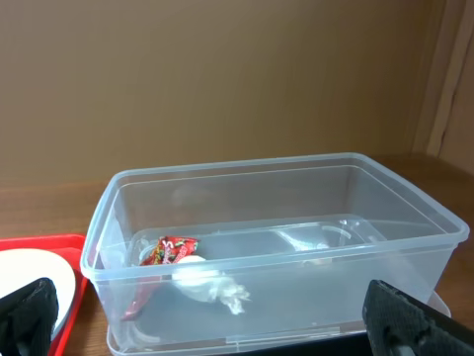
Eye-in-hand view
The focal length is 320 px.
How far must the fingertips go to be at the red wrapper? 30.3 centimetres.
